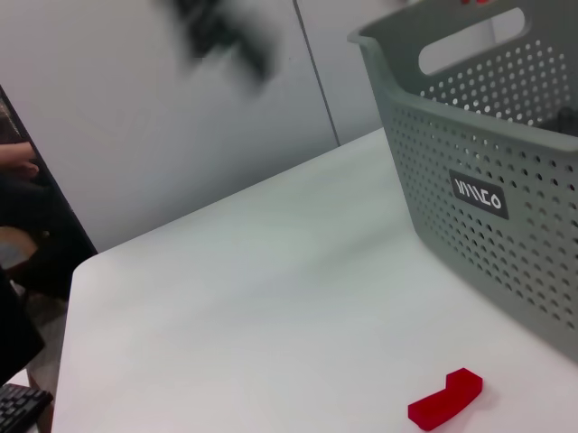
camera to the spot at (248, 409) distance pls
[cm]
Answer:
Roughly 39.1 cm.
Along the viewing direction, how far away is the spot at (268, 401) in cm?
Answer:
Roughly 39.1 cm.
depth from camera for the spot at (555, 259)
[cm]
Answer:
Roughly 29.4 cm.
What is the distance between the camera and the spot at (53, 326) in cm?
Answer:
Roughly 216.8 cm.
